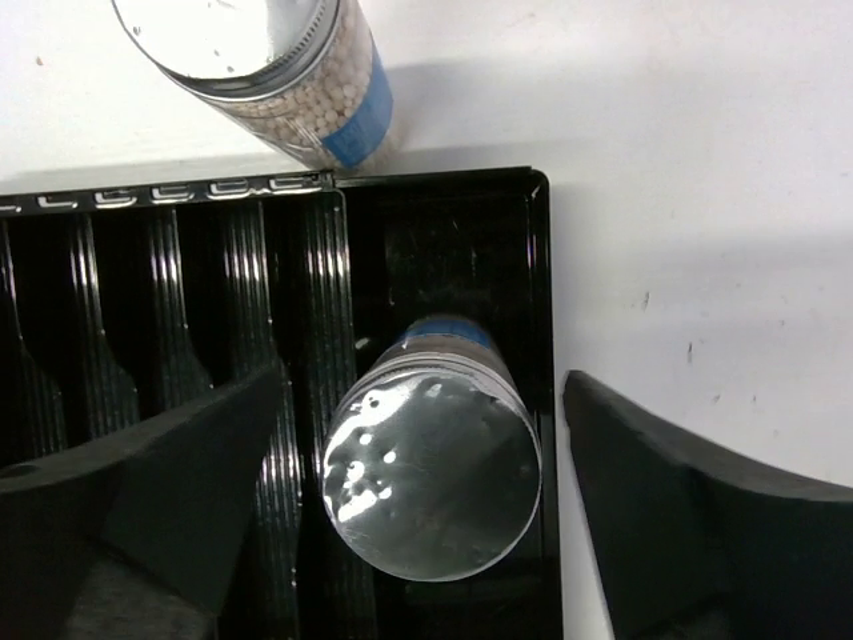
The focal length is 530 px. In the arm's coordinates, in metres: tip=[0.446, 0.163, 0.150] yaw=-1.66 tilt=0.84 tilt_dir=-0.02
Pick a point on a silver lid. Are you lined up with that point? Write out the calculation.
Silver lid: pixel (431, 467)
Going straight down, the gripper lands at: (418, 382)
Offset right in the picture ≈ 0.006 m
Offset up in the picture ≈ -0.018 m
Picture right, in the arm's axes = (cos(yaw), sin(yaw)) = (cos(-1.66), sin(-1.66)) = (-0.089, -0.996)
Picture up, in the arm's axes = (-sin(yaw), cos(yaw)) = (0.996, -0.089)
Move = offset right × picture right + offset up × picture up = 0.006 × (-0.089, -0.996) + (-0.018) × (0.996, -0.089) = (-0.018, -0.004) m
New position = tip + move = (0.446, 0.163) + (-0.018, -0.004) = (0.428, 0.159) m
Distance to move = √((-0.018)² + (-0.004)²) = 0.018 m
Lined up (within 0.02 m)? 0.018 < 0.02, so yes
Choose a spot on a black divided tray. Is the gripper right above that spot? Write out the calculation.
Black divided tray: pixel (160, 287)
Going straight down, the gripper lands at: (418, 382)
Offset right in the picture ≈ -0.148 m
Offset up in the picture ≈ 0.029 m
Picture right, in the arm's axes = (cos(yaw), sin(yaw)) = (cos(-1.66), sin(-1.66)) = (-0.089, -0.996)
Picture up, in the arm's axes = (-sin(yaw), cos(yaw)) = (0.996, -0.089)
Move = offset right × picture right + offset up × picture up = -0.148 × (-0.089, -0.996) + 0.029 × (0.996, -0.089) = (0.042, 0.145) m
New position = tip + move = (0.446, 0.163) + (0.042, 0.145) = (0.488, 0.308) m
Distance to move = √(0.042² + 0.145²) = 0.151 m
Lined up (within 0.02 m)? 0.151 ≥ 0.02, so no
